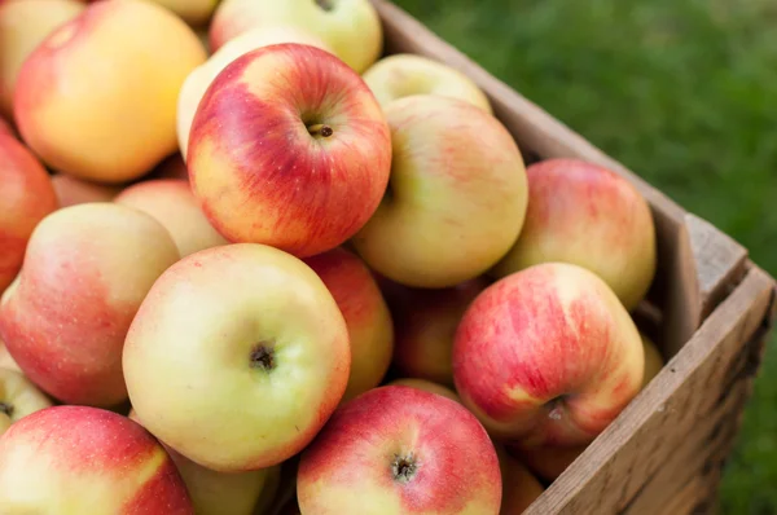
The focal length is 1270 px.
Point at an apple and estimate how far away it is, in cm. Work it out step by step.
Position in the image: (237, 357)
Edges: (183, 453), (292, 256)
Size in the image = sqrt((292 - 183)^2 + (453 - 256)^2) = 225 px
Physical size: about 7.3 cm
Depth = focal length * physical size / size in the image = 1270 * 7.3 / 225 = 41.2 cm
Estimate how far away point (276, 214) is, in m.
0.438
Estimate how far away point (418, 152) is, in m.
0.488
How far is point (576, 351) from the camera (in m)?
0.455
